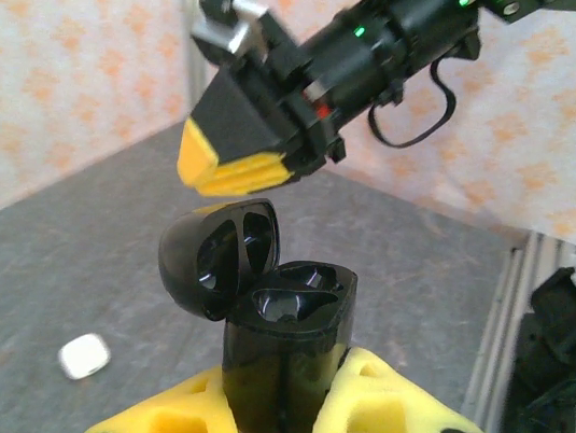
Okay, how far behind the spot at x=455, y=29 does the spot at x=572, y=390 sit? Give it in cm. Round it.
19 cm
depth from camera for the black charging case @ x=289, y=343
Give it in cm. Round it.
7 cm
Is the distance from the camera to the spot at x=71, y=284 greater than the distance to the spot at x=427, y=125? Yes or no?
No
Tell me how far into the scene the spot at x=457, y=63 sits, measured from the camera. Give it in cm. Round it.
68 cm
